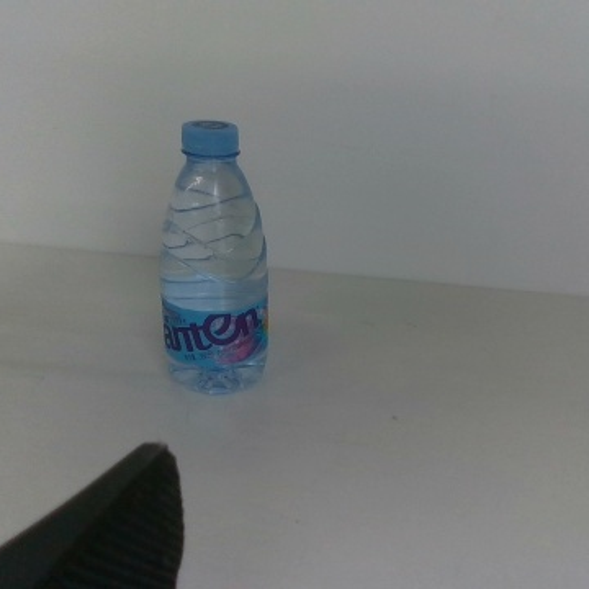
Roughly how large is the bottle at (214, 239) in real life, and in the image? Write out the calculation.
True size ≈ 17.1 cm
Opposite edges: (214, 121), (214, 393)
Size in pixels = 393 - 121 = 272 px
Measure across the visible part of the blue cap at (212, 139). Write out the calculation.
True size ≈ 3.2 cm
Opposite edges: (182, 139), (238, 139)
Size in pixels = 238 - 182 = 56 px
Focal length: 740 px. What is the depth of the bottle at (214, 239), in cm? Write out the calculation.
Depth = focal length · true size / size in pixels = 740 · 17.1 / 272 = 46.5 cm
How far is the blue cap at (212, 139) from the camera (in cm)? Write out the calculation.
Depth = focal length · true size / size in pixels = 740 · 3.2 / 56 = 42.3 cm
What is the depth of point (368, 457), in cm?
43.1
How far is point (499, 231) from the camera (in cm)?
64.5
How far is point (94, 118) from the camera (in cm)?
64.0
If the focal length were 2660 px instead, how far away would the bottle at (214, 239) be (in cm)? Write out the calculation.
Depth = focal length · true size / size in pixels = 2660 · 17.1 / 272 = 167.2 cm
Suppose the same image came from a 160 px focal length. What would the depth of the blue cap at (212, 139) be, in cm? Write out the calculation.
Depth = focal length · true size / size in pixels = 160 · 3.2 / 56 = 9.1 cm
